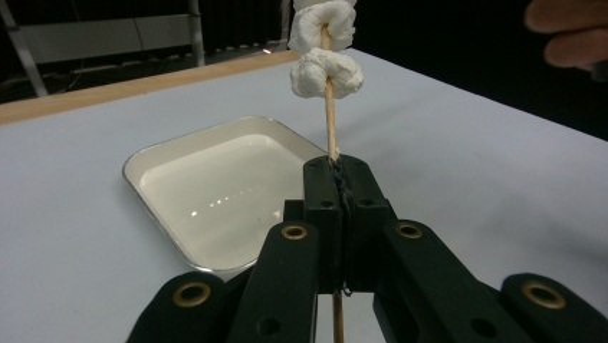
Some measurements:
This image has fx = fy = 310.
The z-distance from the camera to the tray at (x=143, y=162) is 26.0 centimeters.
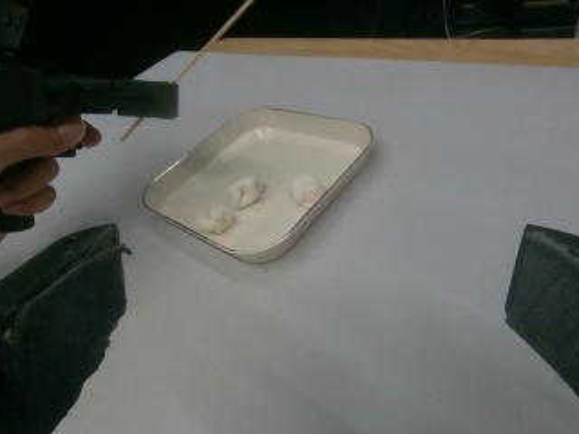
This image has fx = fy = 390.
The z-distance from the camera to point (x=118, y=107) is 24.8 centimeters.
